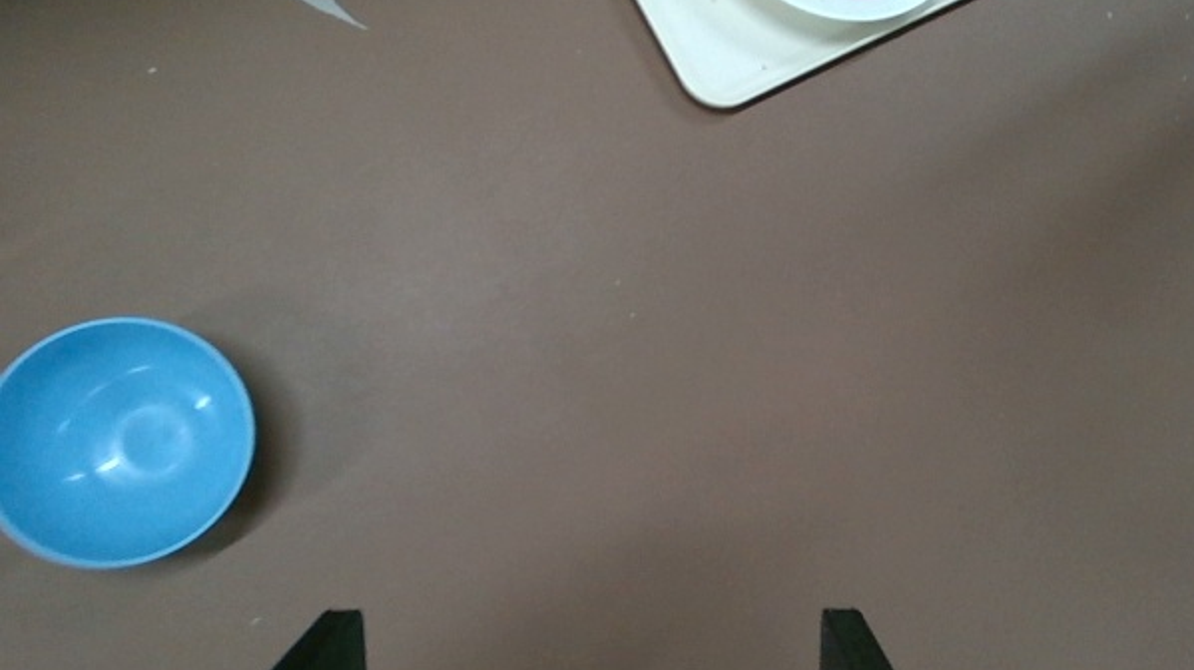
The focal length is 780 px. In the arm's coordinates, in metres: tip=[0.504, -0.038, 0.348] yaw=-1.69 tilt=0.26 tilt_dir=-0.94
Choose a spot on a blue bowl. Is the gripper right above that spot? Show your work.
Blue bowl: at (126, 415)
Going straight down, the gripper lands at: (531, 476)
Offset right in the picture ≈ -0.238 m
Offset up in the picture ≈ 0.044 m
Picture right, in the arm's axes = (cos(yaw), sin(yaw)) = (cos(-1.69), sin(-1.69)) = (-0.119, -0.993)
Picture up, in the arm's axes = (-sin(yaw), cos(yaw)) = (0.993, -0.119)
Move = offset right × picture right + offset up × picture up = -0.238 × (-0.119, -0.993) + 0.044 × (0.993, -0.119) = (0.072, 0.231) m
Target = tip + move = (0.504, -0.038) + (0.072, 0.231) = (0.576, 0.193) m
Length of the move = √(0.072² + 0.231²) = 0.242 m
Lined up (within 0.02 m)? 0.242 ≥ 0.02, so no
